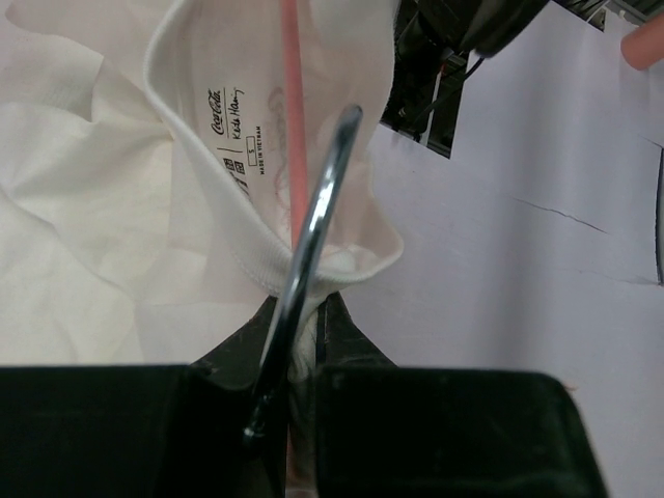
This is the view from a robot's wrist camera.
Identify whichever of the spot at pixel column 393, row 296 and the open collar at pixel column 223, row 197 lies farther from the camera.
The spot at pixel column 393, row 296

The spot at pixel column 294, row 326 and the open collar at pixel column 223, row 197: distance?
4.6 cm

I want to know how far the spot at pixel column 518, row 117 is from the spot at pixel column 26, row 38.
57.0 cm

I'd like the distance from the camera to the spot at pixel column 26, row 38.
35.9 cm

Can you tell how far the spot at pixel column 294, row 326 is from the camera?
10.6 cm

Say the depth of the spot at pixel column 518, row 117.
56.0 cm

